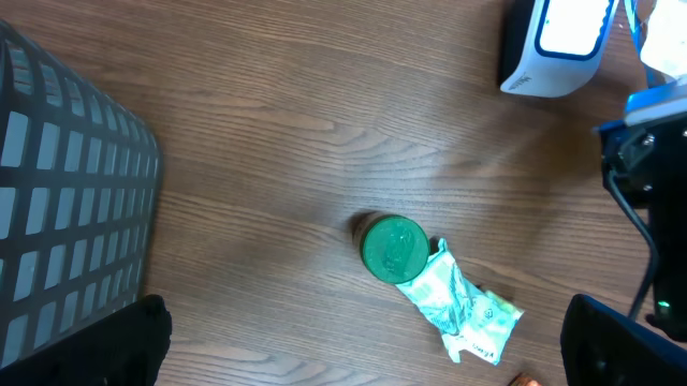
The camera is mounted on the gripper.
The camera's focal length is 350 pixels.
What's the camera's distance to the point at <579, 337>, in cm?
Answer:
8.5 cm
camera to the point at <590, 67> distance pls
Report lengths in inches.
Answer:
14.7 in
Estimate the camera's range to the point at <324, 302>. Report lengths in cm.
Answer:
41.3 cm
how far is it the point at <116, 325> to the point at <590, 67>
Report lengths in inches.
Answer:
18.4 in
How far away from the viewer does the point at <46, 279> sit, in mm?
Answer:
207 mm
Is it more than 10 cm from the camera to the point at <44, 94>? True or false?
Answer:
true
